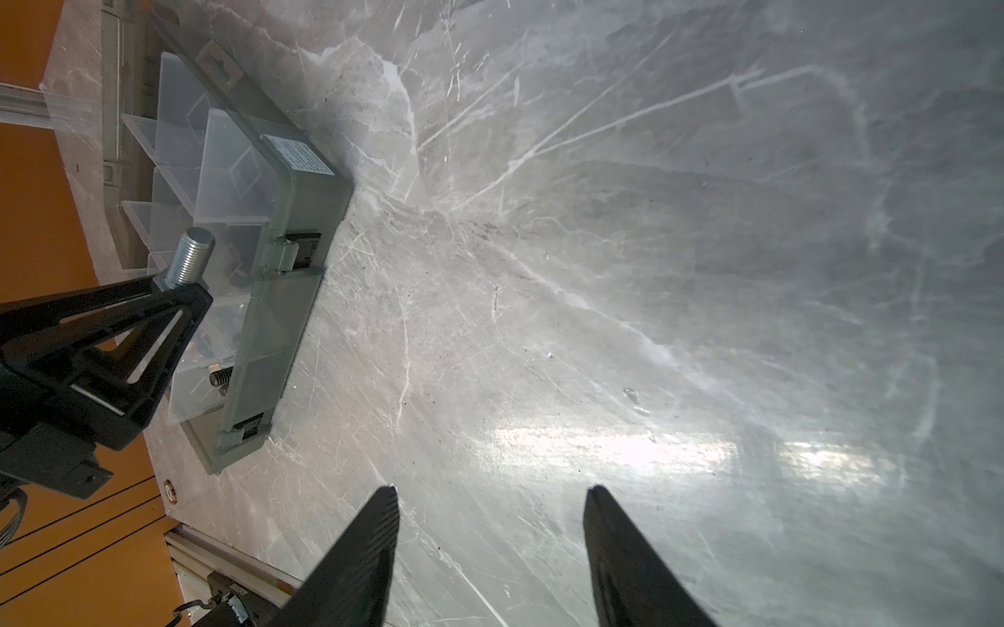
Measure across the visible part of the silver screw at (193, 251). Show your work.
Actual span ~ 3.5 cm
Edges: (179, 286), (203, 228)
Apparent span = sqrt((203 - 179)**2 + (286 - 228)**2) = 63 px
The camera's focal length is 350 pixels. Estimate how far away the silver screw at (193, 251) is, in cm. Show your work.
Depth = focal length * actual span / apparent span = 350 * 3.5 / 63 = 19.4 cm
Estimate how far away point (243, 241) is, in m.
0.266
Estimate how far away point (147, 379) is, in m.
0.200
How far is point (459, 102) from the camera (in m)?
0.182
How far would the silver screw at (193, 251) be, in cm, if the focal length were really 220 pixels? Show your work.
Depth = focal length * actual span / apparent span = 220 * 3.5 / 63 = 12.2 cm
